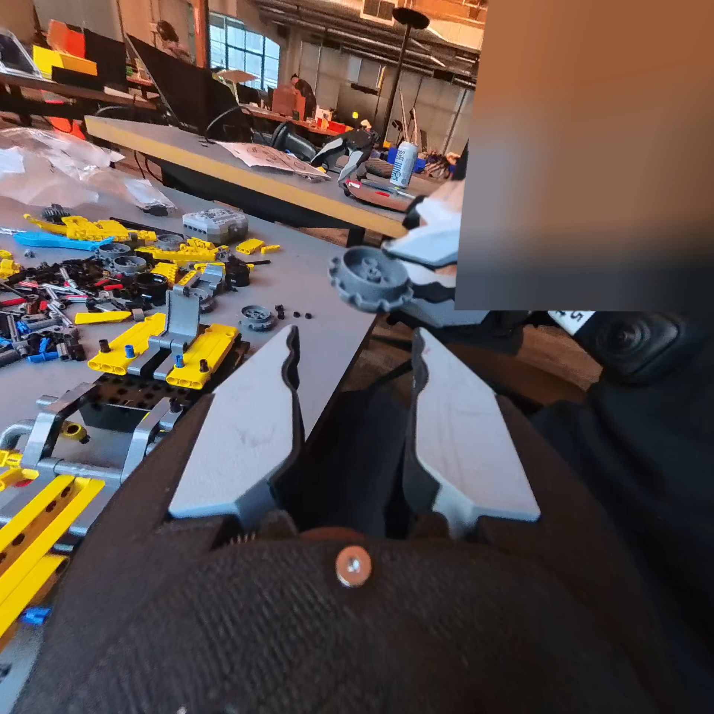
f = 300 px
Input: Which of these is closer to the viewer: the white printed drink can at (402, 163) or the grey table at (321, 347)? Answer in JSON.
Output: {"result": "grey table"}
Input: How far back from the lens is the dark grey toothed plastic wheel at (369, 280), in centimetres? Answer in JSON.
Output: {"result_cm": 13.0}
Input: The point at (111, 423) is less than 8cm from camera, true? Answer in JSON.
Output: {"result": false}
